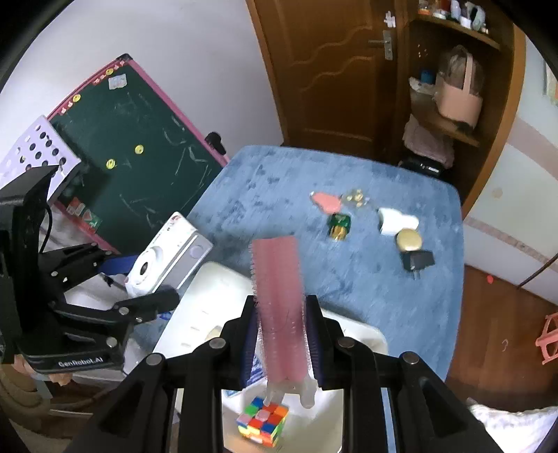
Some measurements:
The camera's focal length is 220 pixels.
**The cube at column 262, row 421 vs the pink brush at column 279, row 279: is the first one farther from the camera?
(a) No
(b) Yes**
(b)

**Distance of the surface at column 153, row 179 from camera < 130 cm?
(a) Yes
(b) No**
(a)

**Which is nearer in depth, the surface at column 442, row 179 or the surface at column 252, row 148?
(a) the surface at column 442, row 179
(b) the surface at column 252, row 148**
(b)

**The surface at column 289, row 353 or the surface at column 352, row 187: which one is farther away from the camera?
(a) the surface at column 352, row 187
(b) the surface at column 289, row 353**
(a)

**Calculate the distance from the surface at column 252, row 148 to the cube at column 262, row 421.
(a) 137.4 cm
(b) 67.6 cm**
(b)

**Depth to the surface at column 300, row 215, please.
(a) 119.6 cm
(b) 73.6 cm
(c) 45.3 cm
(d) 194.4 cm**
(c)

